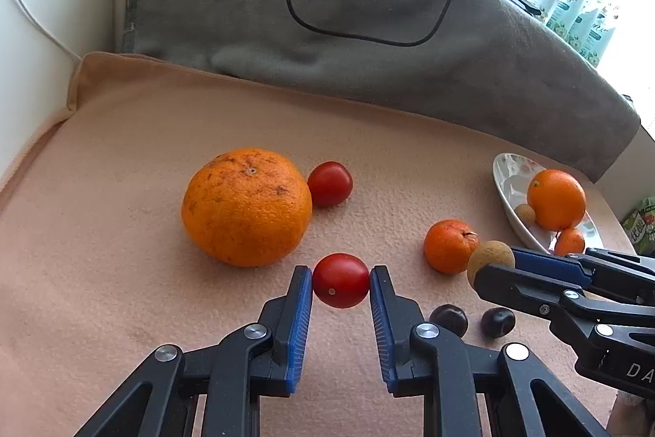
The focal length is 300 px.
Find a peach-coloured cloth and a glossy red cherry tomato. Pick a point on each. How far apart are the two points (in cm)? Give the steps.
Peach-coloured cloth: at (89, 257), depth ≈ 12.7 cm
Glossy red cherry tomato: at (340, 277), depth ≈ 11.5 cm
Offset in the image plane ≈ 14.9 cm
Depth offset = 12.7 - 11.5 = 1.2 cm
Straight-line distance = sqrt(offset in the image plane^2 + depth offset^2) = sqrt(14.9^2 + 1.2^2) = 14.9 cm
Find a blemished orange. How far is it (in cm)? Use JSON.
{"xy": [245, 209], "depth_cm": 13.6}
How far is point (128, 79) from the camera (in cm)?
22.7
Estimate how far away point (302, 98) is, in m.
0.300
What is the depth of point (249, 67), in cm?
27.7
